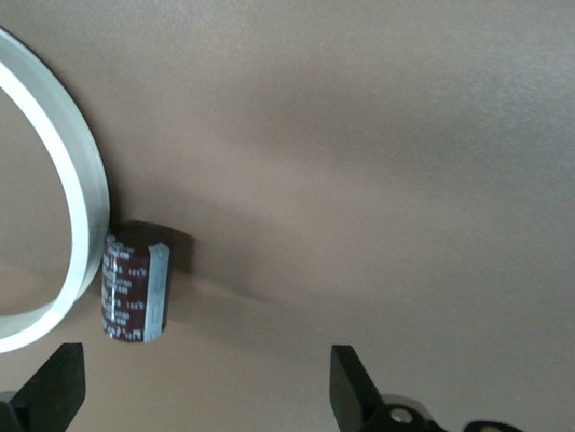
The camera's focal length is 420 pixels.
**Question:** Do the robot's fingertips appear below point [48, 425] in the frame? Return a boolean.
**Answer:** False.

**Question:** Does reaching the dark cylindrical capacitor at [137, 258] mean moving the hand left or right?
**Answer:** Left.

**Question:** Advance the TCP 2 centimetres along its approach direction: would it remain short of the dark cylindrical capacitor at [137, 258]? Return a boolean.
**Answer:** False

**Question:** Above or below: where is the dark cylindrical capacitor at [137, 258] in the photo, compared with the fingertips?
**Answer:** Above.

